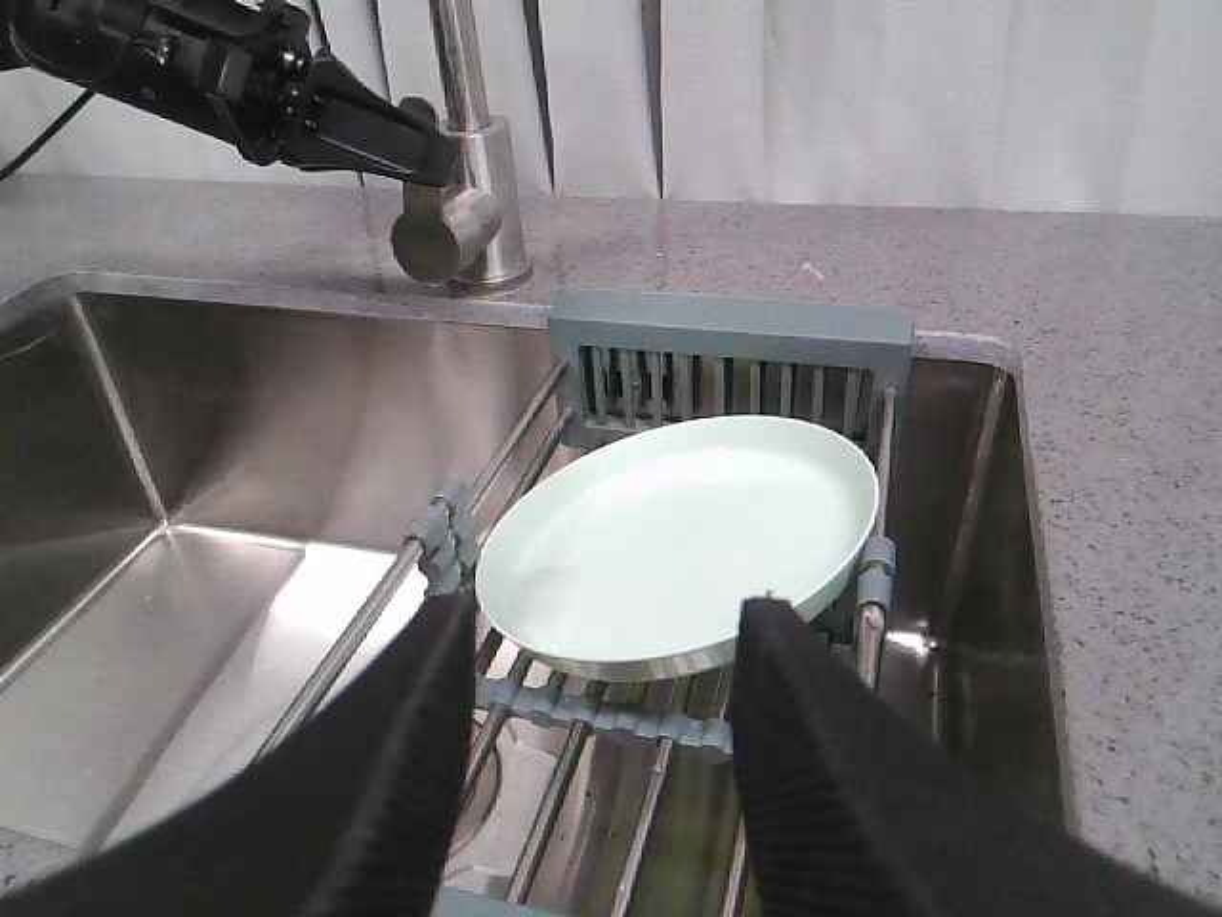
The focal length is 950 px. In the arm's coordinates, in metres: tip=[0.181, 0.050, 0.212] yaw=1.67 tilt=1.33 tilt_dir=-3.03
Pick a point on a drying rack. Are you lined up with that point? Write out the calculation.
Drying rack: at (646, 362)
Spot straight below the gripper: below the image
Gap right in the image ≈ 0.014 m
Gap up in the image ≈ 0.374 m
Image right, in the arm's axes = (cos(yaw), sin(yaw)) = (cos(1.67), sin(1.67)) = (-0.099, 0.995)
Image up, in the arm's axes = (-sin(yaw), cos(yaw)) = (-0.995, -0.099)
Move = gap right × image right + gap up × image up = 0.014 × (-0.099, 0.995) + 0.374 × (-0.995, -0.099) = (-0.374, -0.023) m
Target = tip + move = (0.181, 0.050) + (-0.374, -0.023) = (-0.193, 0.027) m
Length of the move = √((-0.374)² + (-0.023)²) = 0.375 m
Lined up (within 0.02 m)? 0.375 ≥ 0.02, so no
